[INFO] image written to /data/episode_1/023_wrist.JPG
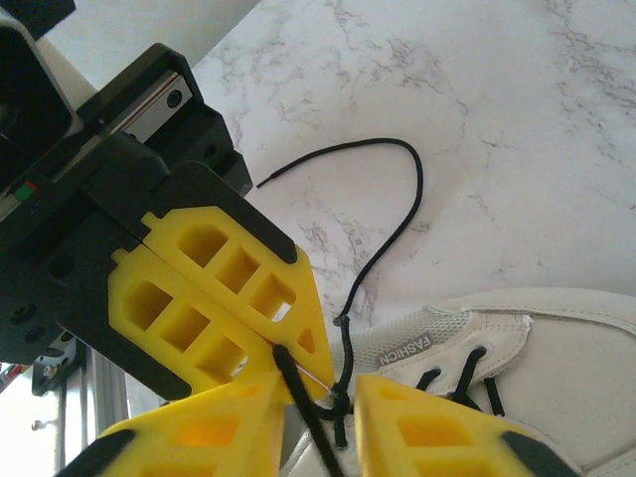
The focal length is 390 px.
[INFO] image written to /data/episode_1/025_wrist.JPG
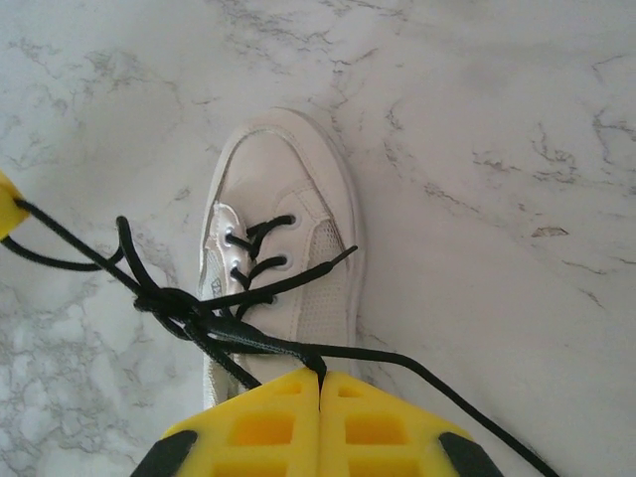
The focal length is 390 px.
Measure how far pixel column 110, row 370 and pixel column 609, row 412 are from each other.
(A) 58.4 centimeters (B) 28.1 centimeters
B
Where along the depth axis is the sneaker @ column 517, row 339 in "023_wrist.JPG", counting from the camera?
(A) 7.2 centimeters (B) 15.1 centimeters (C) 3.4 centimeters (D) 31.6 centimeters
B
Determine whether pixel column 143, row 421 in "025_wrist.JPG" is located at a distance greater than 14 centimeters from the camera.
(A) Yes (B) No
A
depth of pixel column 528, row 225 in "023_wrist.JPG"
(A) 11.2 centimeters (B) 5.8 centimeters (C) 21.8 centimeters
C
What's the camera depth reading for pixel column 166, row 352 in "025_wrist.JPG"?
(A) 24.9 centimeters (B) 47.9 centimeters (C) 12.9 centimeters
A
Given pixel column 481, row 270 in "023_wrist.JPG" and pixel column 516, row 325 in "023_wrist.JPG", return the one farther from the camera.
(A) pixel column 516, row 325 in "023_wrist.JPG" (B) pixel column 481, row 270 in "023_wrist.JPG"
B
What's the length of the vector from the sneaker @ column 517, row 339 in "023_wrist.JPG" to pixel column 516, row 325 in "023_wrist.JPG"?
0.7 centimeters.
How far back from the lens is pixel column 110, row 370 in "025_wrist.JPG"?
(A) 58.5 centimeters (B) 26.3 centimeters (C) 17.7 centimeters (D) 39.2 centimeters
B
